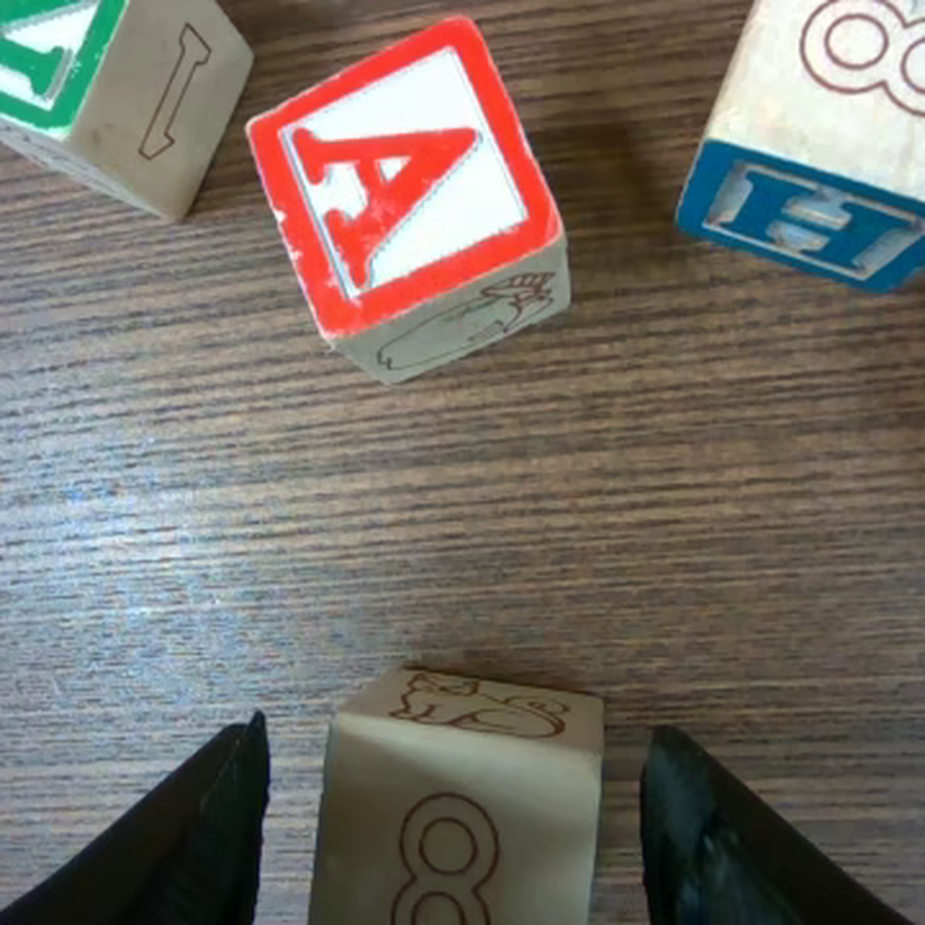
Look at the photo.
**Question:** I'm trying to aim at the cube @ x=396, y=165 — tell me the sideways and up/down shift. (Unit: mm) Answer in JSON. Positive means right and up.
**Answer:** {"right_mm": -7, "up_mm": 62}

